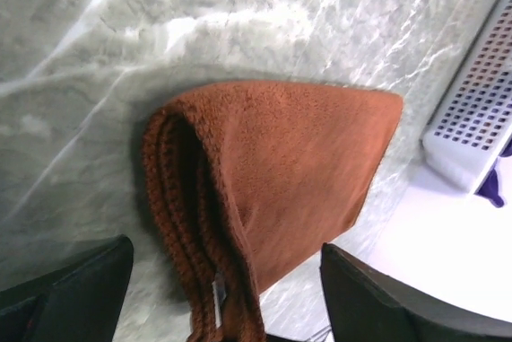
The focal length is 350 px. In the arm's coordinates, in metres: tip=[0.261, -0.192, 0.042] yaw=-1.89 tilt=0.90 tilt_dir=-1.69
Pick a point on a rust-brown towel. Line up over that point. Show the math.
Rust-brown towel: at (261, 166)
Spot straight below the gripper: (223, 248)
Offset right in the image ≈ 0.053 m
Offset up in the image ≈ 0.006 m
Image right, in the arm's axes = (cos(yaw), sin(yaw)) = (cos(-1.89), sin(-1.89)) = (-0.314, -0.949)
Image up, in the arm's axes = (-sin(yaw), cos(yaw)) = (0.949, -0.314)
Move = offset right × image right + offset up × image up = 0.053 × (-0.314, -0.949) + 0.006 × (0.949, -0.314) = (-0.011, -0.052) m
New position = tip + move = (0.261, -0.192) + (-0.011, -0.052) = (0.250, -0.244) m
Distance to move = √((-0.011)² + (-0.052)²) = 0.053 m
Lined up already (within 0.02 m)? 0.053 ≥ 0.02, so no
